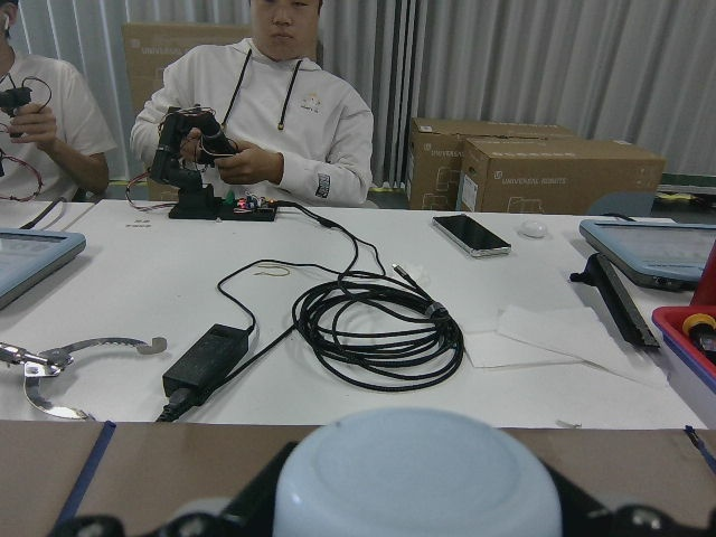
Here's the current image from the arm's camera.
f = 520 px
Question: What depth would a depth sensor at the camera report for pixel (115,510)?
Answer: Estimated at 0.3m.

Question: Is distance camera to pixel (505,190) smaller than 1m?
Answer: nope

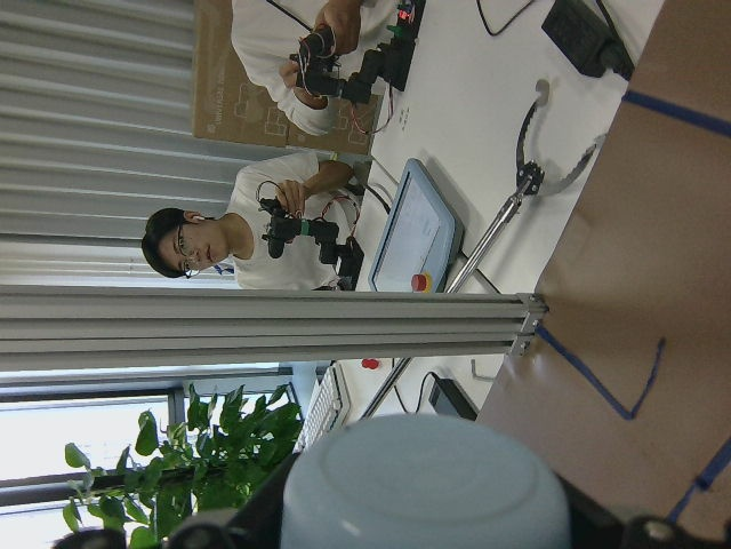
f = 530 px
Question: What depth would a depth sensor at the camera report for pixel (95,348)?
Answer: Estimated at 0.4m.

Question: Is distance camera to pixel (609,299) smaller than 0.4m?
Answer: nope

